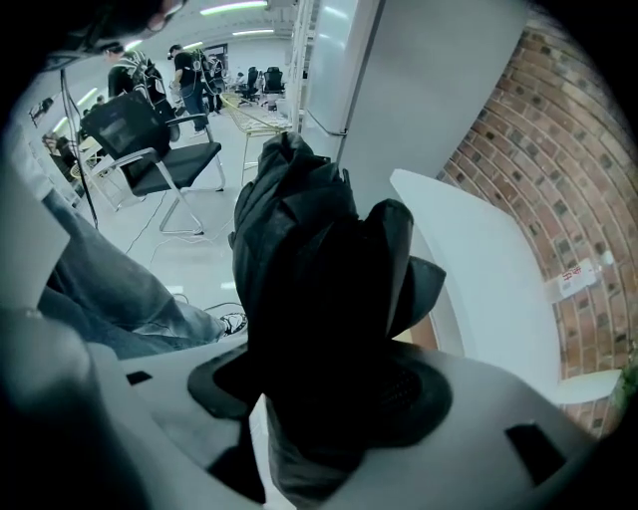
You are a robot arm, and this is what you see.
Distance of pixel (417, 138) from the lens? 36.6 centimetres
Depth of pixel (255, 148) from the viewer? 138.2 centimetres
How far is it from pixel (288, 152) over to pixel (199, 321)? 53.7 centimetres
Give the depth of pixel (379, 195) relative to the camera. 59.0 centimetres
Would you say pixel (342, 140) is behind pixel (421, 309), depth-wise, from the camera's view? yes
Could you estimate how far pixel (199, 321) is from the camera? 38.6 centimetres
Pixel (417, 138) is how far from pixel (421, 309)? 58.1 centimetres
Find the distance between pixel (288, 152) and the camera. 8.7 centimetres
